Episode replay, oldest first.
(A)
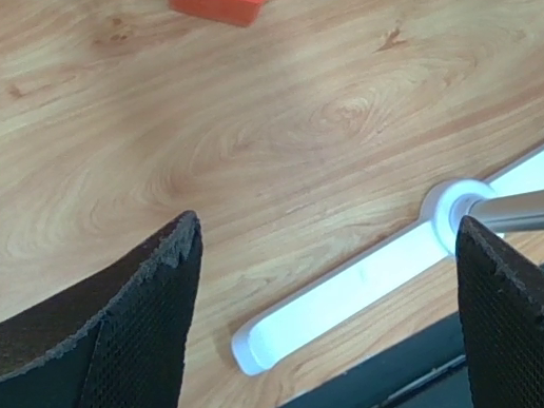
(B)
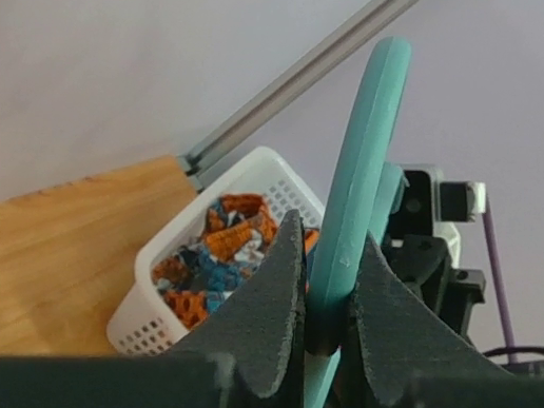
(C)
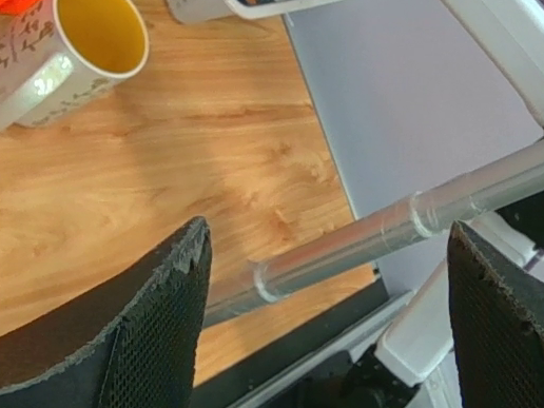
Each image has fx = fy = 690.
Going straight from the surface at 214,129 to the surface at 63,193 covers 220 mm.
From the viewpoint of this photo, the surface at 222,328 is 715 mm away.
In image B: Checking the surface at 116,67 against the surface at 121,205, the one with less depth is the surface at 116,67.
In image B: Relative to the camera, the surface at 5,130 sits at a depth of 504 mm.
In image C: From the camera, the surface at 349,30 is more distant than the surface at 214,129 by 180 mm.
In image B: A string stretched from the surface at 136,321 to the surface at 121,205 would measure 188 mm.
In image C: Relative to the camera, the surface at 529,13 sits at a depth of 493 mm.
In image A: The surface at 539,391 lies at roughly 87 mm from the camera.
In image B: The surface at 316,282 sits 107 mm from the camera.
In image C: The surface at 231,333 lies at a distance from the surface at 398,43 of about 461 mm.
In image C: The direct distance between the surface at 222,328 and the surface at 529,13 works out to 424 mm.
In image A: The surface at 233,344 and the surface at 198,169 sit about 117 mm from each other.
